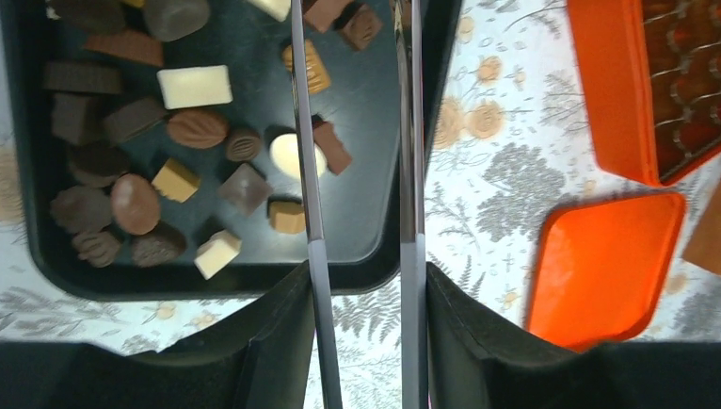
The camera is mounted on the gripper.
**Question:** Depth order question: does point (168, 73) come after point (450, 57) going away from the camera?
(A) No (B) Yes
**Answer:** A

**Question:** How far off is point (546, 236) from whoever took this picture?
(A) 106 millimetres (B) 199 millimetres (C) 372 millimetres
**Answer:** C

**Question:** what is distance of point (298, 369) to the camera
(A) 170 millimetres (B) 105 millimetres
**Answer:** B

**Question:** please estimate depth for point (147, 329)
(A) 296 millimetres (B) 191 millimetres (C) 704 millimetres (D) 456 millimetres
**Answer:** A

